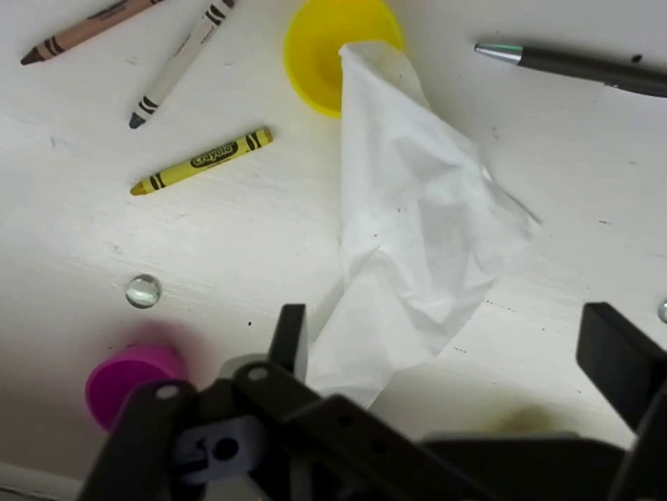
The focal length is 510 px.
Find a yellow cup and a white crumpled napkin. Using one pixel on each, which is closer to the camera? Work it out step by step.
Yellow cup: at (318, 56), depth ≈ 27.5 cm
White crumpled napkin: at (415, 229), depth ≈ 31.7 cm
Depths: 27.5 < 31.7
Closer: yellow cup
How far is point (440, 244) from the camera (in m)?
0.320
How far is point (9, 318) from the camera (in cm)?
32.4
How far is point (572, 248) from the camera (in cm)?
32.3
